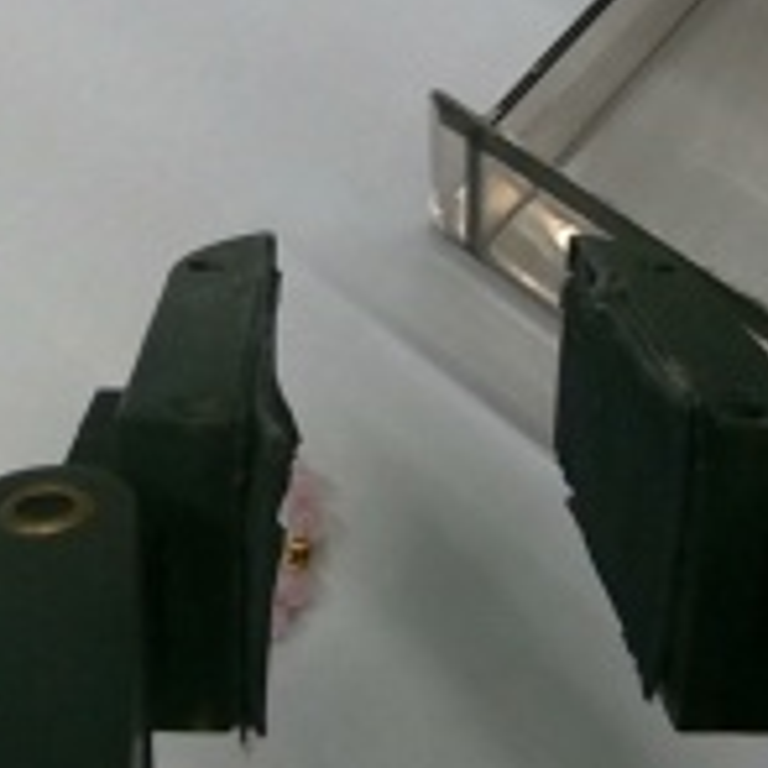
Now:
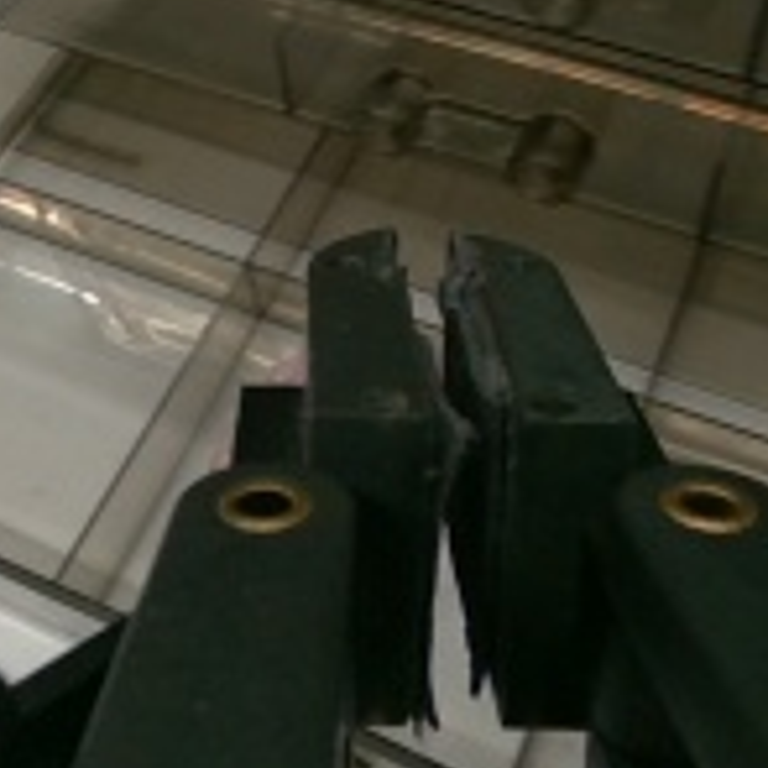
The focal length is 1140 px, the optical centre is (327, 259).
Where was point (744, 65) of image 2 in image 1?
out of view
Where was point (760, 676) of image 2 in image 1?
on the gripper
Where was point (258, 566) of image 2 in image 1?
on the gripper
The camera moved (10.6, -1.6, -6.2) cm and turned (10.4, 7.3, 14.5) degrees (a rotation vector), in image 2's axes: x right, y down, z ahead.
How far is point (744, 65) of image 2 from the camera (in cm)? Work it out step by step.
Same point in image 1: out of view, so can't triangulate
Depth ≈ 14.5 cm
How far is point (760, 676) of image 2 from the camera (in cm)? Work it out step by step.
Same point in image 1: it moves with the camera, so can't triangulate
Depth ≈ 5.6 cm
